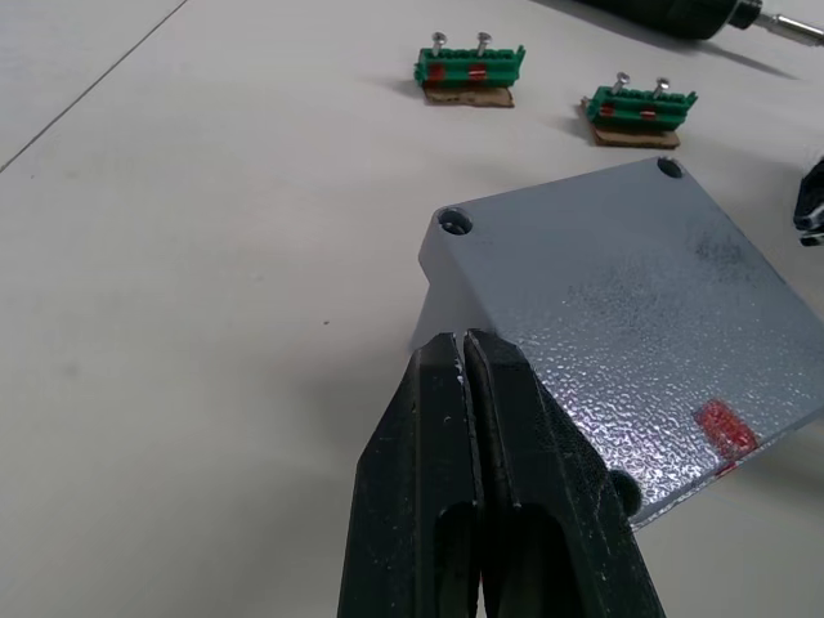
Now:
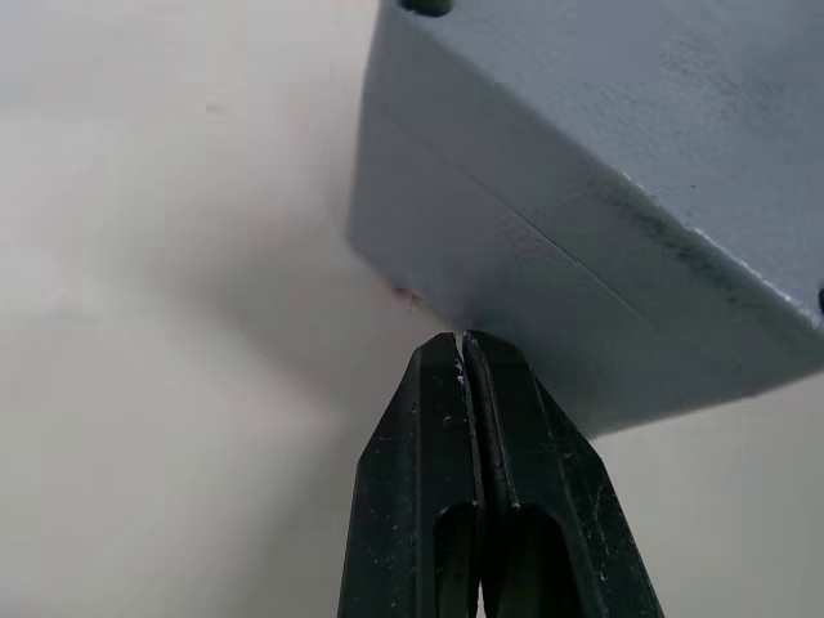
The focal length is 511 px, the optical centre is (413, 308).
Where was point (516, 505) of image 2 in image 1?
on the gripper
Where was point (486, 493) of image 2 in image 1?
on the gripper
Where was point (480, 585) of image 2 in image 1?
on the gripper
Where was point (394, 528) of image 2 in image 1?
on the gripper
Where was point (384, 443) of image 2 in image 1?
on the gripper
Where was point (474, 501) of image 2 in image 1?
on the gripper
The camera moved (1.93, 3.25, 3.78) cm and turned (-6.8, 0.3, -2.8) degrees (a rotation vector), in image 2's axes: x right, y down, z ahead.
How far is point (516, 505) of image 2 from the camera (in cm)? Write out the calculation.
Match in image 1: it moves with the camera, so can't triangulate
Depth ≈ 5.6 cm
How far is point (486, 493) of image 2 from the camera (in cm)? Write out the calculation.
Match in image 1: it moves with the camera, so can't triangulate
Depth ≈ 6.2 cm
